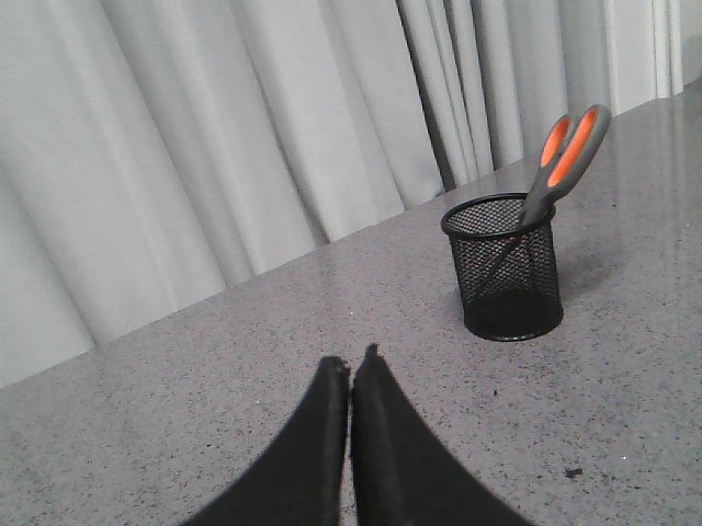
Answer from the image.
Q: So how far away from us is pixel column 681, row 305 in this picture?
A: Somewhere near 43.1 centimetres.
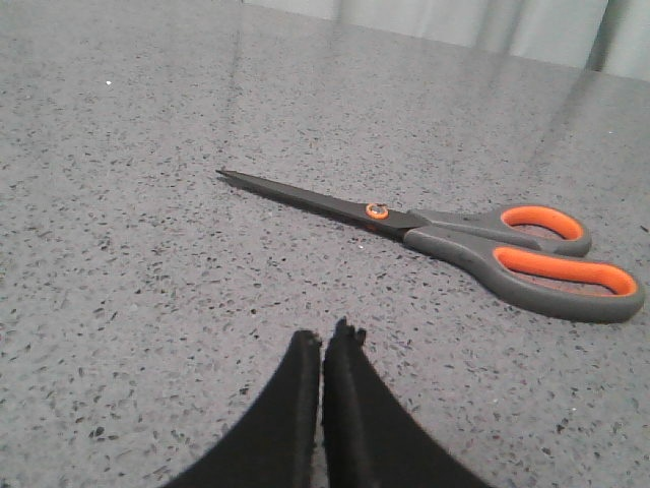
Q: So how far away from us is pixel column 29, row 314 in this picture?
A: Somewhere near 16.4 centimetres.
